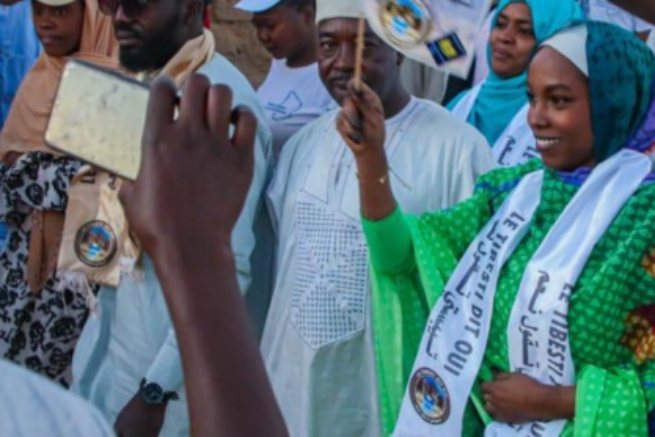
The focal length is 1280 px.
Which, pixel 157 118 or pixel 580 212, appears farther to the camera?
pixel 580 212

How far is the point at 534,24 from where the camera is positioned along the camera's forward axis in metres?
4.64

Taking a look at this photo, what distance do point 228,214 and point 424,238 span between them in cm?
202

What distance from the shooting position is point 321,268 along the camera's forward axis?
148 inches

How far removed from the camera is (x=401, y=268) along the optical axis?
347 cm

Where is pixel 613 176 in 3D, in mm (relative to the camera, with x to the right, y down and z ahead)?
(694, -101, 3083)

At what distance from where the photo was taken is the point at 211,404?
1.30 meters

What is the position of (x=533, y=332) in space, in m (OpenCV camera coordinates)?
(0.49, 0.27, 3.04)

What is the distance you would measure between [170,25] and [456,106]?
154cm

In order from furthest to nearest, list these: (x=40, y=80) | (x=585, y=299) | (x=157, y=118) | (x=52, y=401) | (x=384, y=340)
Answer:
(x=40, y=80) → (x=384, y=340) → (x=585, y=299) → (x=157, y=118) → (x=52, y=401)

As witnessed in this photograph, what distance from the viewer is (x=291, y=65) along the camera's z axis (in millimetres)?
4823

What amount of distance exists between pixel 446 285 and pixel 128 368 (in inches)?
41.5

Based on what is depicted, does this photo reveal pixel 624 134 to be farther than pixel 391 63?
No

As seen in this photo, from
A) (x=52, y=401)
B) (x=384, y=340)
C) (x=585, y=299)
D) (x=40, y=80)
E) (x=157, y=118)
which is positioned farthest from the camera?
(x=40, y=80)

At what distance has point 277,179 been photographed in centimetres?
404

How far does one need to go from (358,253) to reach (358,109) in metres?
0.60

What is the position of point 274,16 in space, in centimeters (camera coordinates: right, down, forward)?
(-20, -75, 479)

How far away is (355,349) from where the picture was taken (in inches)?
149

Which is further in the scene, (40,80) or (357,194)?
(40,80)

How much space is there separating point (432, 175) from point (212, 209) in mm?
2403

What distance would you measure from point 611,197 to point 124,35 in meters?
1.63

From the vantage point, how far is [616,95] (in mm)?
3078

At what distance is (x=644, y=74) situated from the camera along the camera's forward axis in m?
3.12
